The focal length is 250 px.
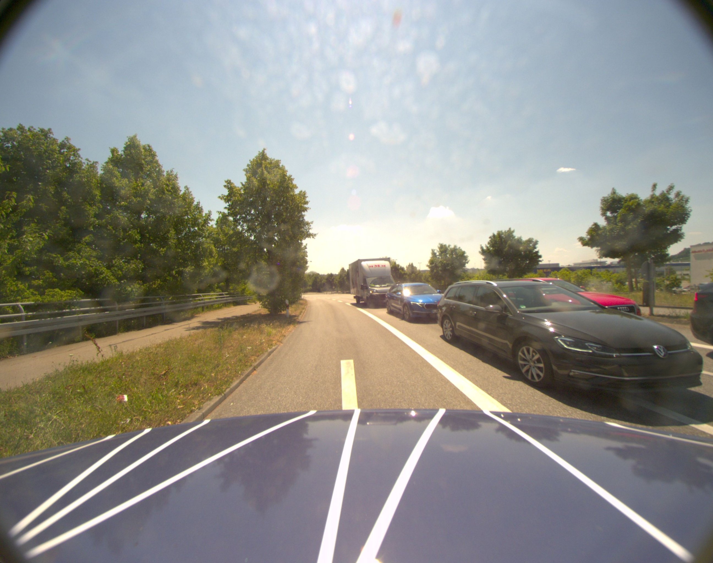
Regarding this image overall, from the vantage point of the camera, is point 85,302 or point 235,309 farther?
point 235,309

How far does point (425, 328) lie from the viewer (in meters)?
8.72

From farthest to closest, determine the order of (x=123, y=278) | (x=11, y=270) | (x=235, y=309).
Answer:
(x=235, y=309)
(x=123, y=278)
(x=11, y=270)

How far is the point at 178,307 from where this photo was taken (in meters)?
12.2

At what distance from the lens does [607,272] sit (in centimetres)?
3794

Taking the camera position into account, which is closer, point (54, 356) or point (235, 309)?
point (54, 356)

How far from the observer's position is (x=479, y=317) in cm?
463

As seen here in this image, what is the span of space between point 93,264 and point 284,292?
7.23 metres

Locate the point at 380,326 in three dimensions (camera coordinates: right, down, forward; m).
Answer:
(0.84, 1.60, 9.48)

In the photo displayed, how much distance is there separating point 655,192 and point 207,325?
3110cm

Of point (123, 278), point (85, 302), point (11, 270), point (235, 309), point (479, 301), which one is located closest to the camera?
point (479, 301)

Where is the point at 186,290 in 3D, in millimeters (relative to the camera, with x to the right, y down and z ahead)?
(-8633, 327, 12578)

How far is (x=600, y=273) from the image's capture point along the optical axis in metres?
39.0

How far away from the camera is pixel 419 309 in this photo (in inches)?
359

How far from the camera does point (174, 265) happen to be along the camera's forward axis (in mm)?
11823

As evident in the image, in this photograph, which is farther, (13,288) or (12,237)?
(12,237)

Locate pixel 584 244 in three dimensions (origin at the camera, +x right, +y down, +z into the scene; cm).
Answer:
(1860, -326, 2059)

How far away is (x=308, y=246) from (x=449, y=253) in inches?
1074

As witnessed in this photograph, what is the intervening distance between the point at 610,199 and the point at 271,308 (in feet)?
88.6

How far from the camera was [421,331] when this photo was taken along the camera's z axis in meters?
8.13

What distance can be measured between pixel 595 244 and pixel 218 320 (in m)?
27.3

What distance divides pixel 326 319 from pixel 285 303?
2.13 meters

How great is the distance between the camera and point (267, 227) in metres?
11.5
